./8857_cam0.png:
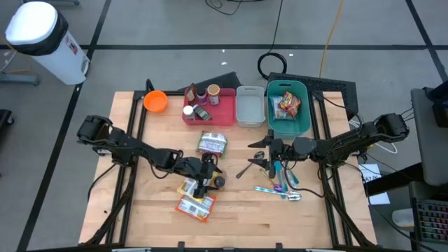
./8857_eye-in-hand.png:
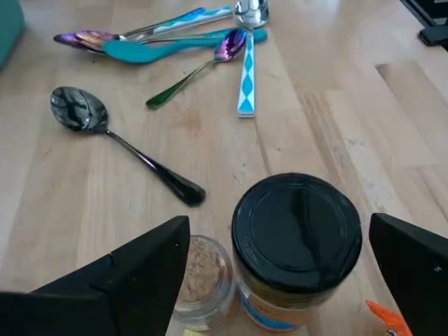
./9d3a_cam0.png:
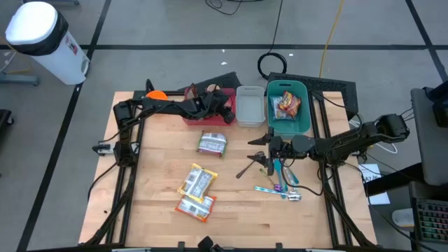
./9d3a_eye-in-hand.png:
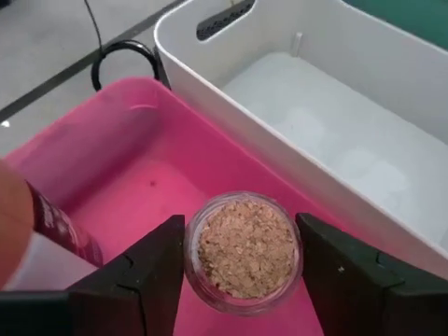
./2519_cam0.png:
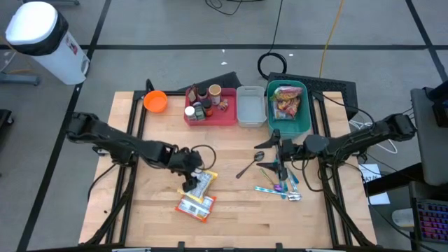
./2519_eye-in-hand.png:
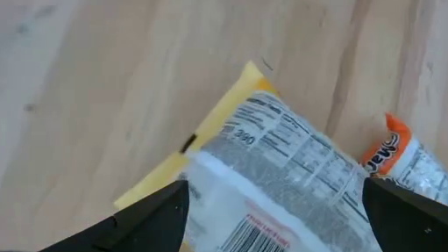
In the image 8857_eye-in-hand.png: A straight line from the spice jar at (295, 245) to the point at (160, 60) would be 28.7 cm long.
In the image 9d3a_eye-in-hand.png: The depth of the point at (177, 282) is 8.8 cm.
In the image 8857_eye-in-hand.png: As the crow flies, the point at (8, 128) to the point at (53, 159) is 6.3 cm.
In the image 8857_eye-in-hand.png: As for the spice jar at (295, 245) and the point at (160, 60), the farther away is the point at (160, 60).
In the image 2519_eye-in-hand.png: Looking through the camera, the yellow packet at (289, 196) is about 14.2 cm away.
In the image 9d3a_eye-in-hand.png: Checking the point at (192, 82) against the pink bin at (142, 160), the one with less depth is the point at (192, 82).
